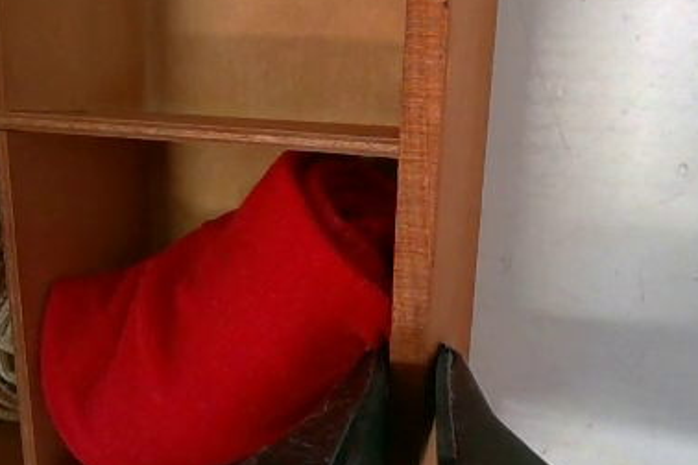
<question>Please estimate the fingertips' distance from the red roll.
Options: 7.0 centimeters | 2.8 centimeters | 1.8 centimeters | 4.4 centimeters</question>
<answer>4.4 centimeters</answer>
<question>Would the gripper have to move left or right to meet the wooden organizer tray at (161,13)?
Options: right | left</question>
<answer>left</answer>
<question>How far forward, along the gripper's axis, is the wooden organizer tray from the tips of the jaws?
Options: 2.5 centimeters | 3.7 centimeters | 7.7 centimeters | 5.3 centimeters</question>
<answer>7.7 centimeters</answer>
